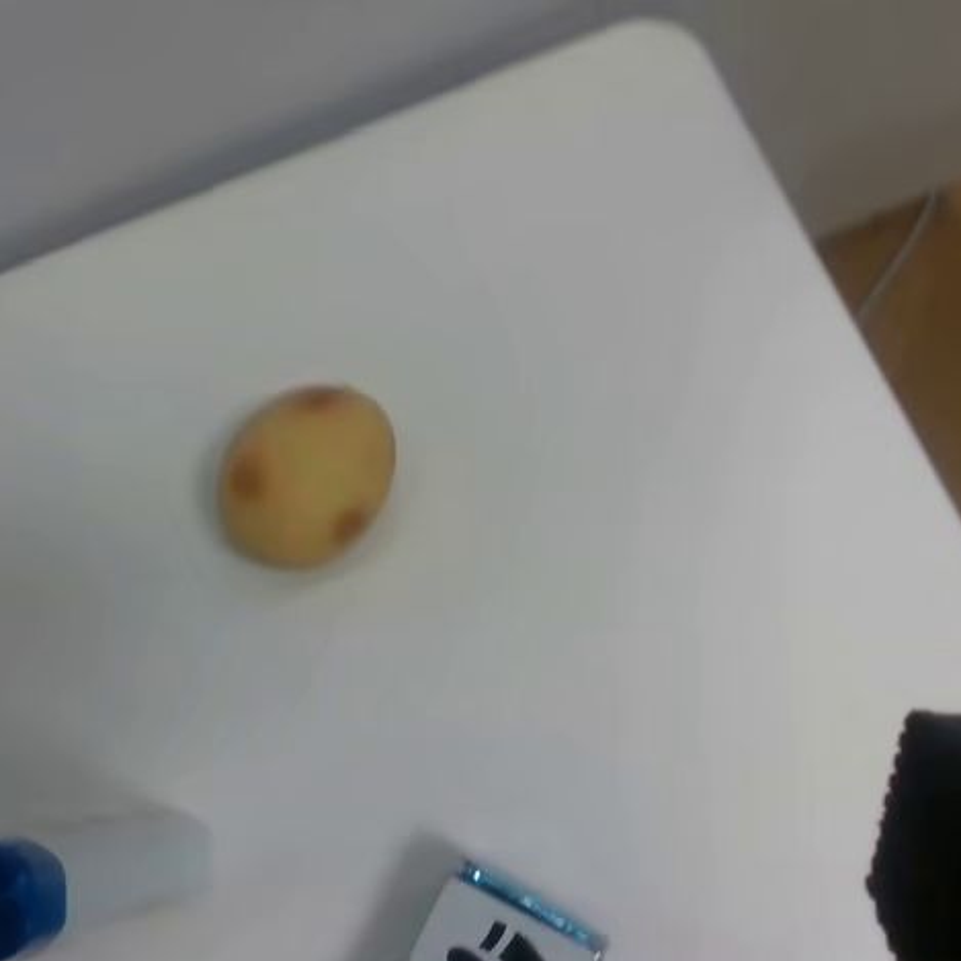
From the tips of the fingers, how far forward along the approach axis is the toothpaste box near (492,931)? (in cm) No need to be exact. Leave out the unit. 22
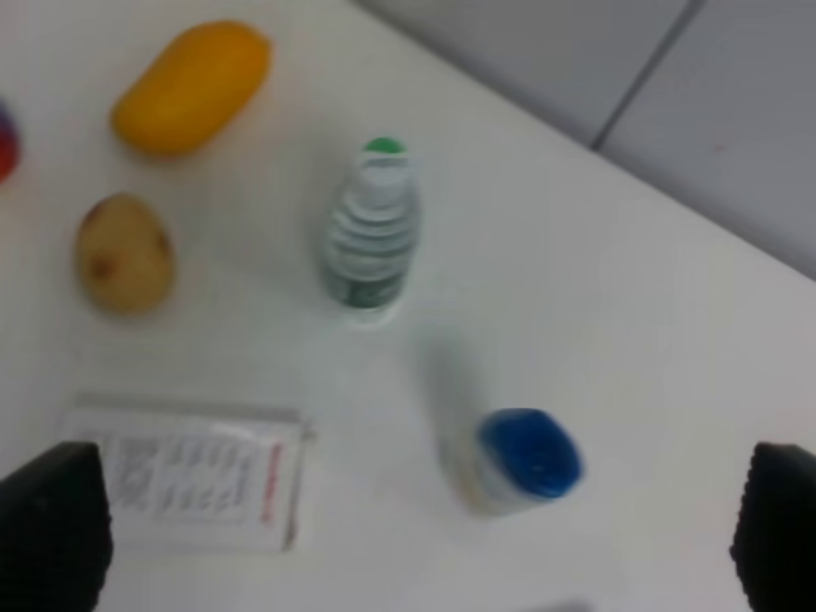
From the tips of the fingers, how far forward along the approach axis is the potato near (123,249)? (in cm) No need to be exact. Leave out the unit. 37
